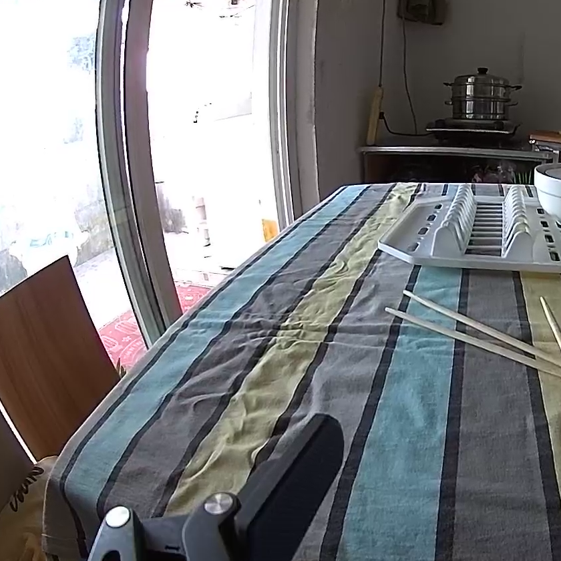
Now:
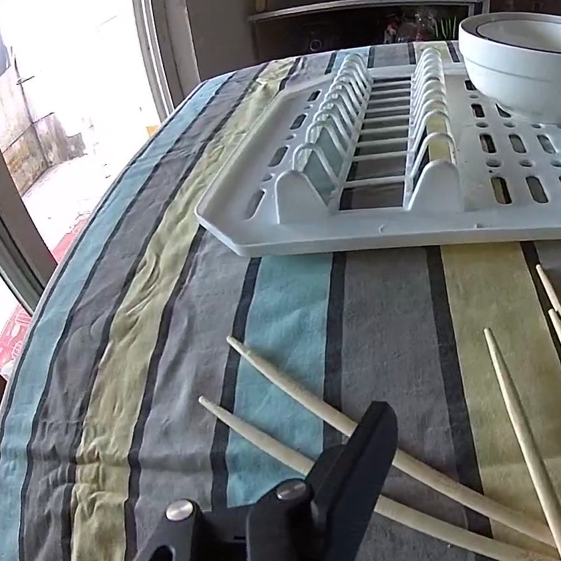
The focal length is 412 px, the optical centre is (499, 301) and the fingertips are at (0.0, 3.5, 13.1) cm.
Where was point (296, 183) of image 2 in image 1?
[446, 236]
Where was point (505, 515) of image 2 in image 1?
[543, 355]
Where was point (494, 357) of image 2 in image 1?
[544, 305]
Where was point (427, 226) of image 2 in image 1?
[514, 263]
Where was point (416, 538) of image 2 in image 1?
[497, 358]
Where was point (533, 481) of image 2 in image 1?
[559, 346]
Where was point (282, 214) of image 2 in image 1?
[434, 251]
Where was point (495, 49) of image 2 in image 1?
[553, 182]
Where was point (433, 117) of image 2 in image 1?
[518, 224]
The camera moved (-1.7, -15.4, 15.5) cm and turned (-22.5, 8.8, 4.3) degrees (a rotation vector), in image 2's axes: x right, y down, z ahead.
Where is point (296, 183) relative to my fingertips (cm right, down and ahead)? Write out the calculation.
Same point in image 1: (446, 236)
Lens distortion: too large to triangulate
Depth by eye: about 19.3 cm
Right of the camera: about -10.8 cm
Down from the camera: about -6.2 cm
From the fingertips = (right, down, depth) - fingertips = (-10.8, -6.2, 19.3) - (0.0, 3.5, 13.1) = (-10.8, -9.7, 6.2) cm
Would closing now pinch that exact spot? no
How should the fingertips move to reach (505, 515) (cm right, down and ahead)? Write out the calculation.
Same point in image 1: (543, 355)
Lens distortion: noticeable, but triangulation still works here
Corrected for the turn = (543, 355) rotated by (22.5, -8.8, -4.3) degrees = (477, 189)
Parallax in y = 189 - 515 = -326 px
Pixels from centre = 189 - 301 = -112 px
Depth = (focal length * move down - pixels from centre * move ahead) / parallax = (412 * (-15.4) - (-112) * 15.5) / (-326) = (-6344.8 - (-1736)) / (-326) = -4608.8 / (-326) = 14.1 cm
Right of the camera: about 0.2 cm
Down from the camera: about 8.1 cm
From the fingertips = (right, down, depth) - fingertips = (0.2, 8.1, 14.1) - (0.0, 3.5, 13.1) = (0.2, 4.6, 1.0) cm
Would closing now pinch that exact spot? no
